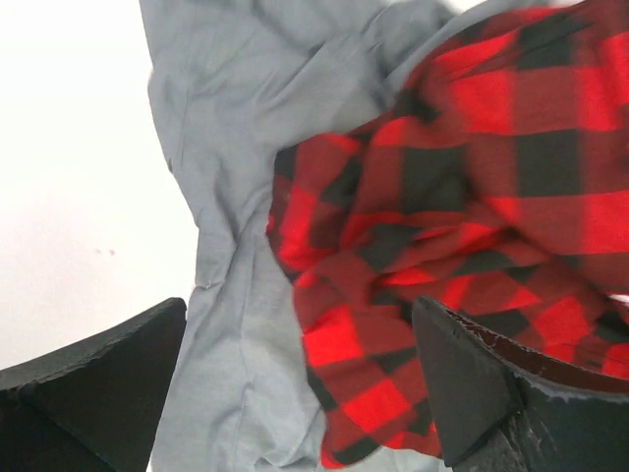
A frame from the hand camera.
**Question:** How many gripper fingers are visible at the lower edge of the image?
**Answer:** Two gripper fingers

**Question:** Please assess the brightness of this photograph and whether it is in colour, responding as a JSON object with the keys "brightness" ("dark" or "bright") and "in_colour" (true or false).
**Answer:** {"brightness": "bright", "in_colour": true}

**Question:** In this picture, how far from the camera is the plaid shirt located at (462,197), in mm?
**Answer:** 218 mm

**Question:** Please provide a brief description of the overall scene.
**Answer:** Two pieces of fabric, one plain grey and one with a red and black checked pattern, lie crumpled on a white surface. The checked fabric rests partly over the grey one, and dark gripper fingers extend into the view from the bottom.

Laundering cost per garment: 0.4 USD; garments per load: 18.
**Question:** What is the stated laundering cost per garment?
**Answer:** The stated laundering cost is 0.4 USD per garment.

